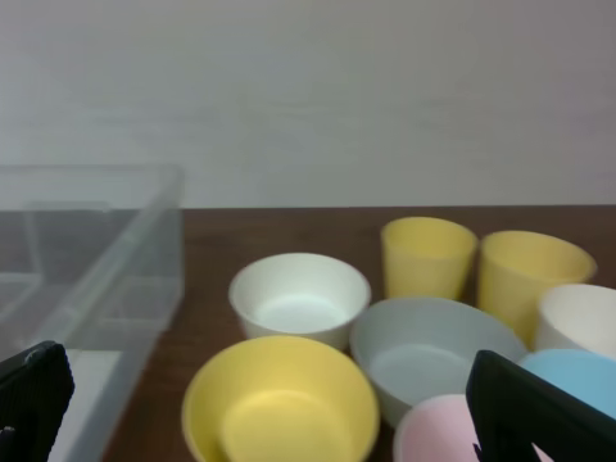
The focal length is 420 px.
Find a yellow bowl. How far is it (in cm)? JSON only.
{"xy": [280, 398], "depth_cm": 30.9}
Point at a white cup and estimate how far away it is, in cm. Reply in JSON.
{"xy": [299, 293], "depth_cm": 41.5}
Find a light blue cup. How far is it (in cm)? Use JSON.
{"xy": [605, 383], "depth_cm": 22.9}
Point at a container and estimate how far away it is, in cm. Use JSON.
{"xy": [17, 256], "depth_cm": 46.3}
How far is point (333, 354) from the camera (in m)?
0.29
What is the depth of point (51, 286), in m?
0.46
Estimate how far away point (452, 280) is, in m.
0.35
